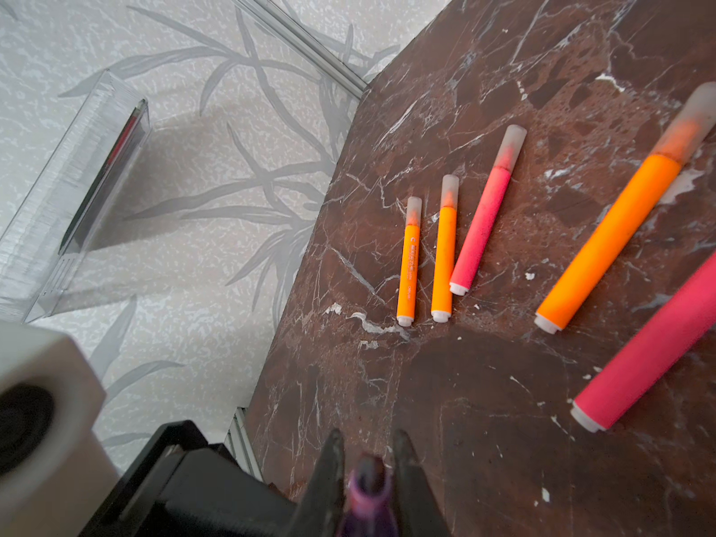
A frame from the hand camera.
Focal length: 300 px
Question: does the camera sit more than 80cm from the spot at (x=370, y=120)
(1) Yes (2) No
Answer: 2

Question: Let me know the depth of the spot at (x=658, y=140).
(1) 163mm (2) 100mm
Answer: 1

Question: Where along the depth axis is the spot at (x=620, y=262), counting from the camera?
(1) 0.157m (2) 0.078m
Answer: 1

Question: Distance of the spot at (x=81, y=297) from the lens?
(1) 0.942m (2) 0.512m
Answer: 2

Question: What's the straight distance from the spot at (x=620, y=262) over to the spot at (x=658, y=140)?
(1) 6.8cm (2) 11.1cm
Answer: 1

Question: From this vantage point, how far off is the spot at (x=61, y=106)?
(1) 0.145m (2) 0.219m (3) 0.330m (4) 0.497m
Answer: 4

